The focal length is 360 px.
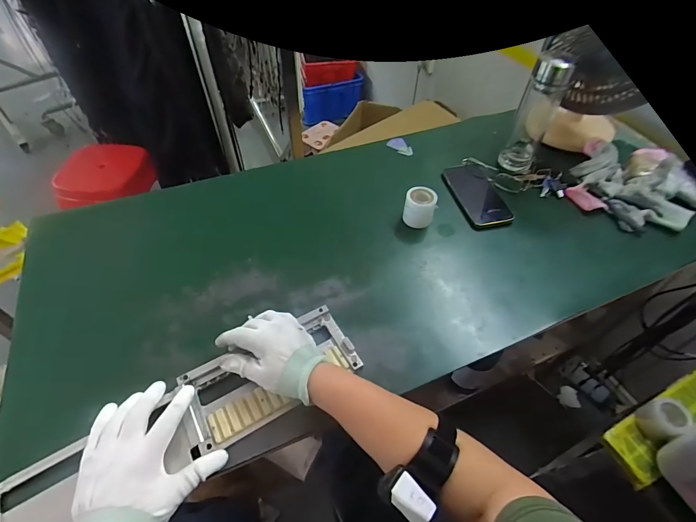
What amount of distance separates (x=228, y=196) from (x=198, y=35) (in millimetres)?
396

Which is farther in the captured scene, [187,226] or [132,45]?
[132,45]

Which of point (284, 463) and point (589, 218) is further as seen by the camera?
point (284, 463)

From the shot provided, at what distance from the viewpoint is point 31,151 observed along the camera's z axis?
82.78 inches

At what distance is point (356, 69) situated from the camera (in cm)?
213.2

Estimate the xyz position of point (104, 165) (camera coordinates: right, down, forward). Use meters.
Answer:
(-0.849, -0.333, 1.258)

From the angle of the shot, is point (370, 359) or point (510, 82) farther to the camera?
point (510, 82)

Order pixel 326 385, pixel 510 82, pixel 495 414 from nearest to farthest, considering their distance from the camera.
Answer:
pixel 326 385 → pixel 495 414 → pixel 510 82

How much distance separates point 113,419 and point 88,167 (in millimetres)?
1174

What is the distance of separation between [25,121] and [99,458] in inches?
101.17

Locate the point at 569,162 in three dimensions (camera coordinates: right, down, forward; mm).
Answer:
(444, -197, 725)

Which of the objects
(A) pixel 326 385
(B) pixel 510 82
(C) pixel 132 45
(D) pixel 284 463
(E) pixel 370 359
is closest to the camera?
(A) pixel 326 385

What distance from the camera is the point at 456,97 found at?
5.147 feet

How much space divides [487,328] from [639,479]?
0.37 metres

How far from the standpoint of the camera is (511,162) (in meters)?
0.73

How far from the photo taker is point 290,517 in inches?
39.95

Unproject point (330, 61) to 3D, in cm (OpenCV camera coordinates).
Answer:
(-9.7, -113.9, 206.4)

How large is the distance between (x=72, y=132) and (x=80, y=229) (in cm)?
213.6

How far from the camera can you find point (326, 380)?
389mm

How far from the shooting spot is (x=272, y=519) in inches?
38.59

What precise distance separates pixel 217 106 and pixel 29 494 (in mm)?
827

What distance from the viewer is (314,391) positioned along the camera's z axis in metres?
0.39

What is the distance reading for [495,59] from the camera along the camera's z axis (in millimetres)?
1407
